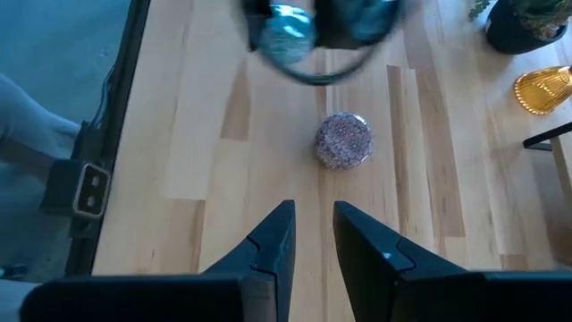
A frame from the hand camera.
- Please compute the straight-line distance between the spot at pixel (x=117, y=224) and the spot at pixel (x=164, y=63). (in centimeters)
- 18.8 centimeters.
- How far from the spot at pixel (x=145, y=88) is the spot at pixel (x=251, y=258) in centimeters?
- 32.5 centimeters.
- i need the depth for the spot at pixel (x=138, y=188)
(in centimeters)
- 29.7 centimeters.
